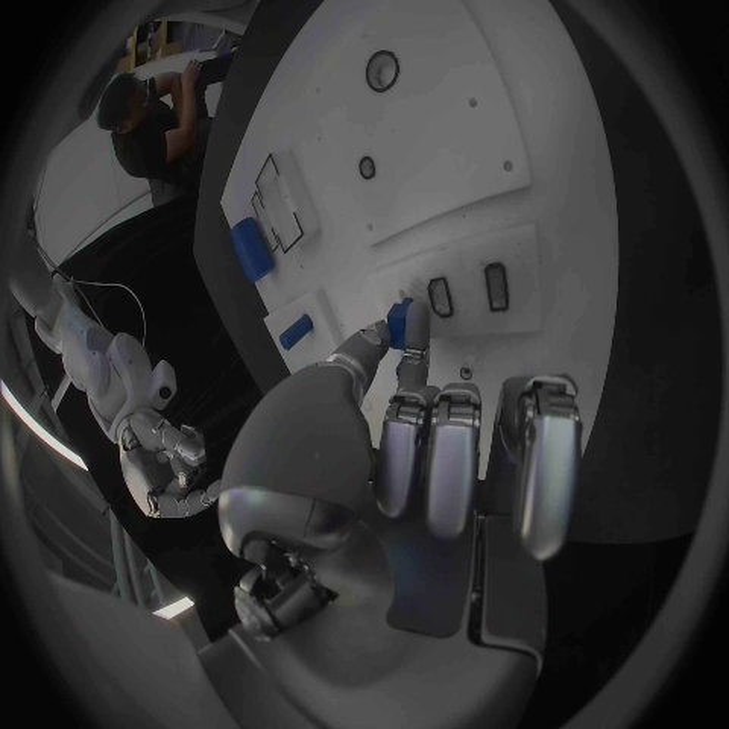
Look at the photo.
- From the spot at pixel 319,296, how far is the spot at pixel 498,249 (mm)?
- 164 mm
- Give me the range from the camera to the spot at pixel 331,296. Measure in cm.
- 20.6 cm
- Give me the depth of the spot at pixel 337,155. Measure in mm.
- 115 mm
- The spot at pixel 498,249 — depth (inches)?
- 3.7 in
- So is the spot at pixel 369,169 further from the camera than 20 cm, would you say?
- no
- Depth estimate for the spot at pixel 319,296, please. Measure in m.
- 0.205 m
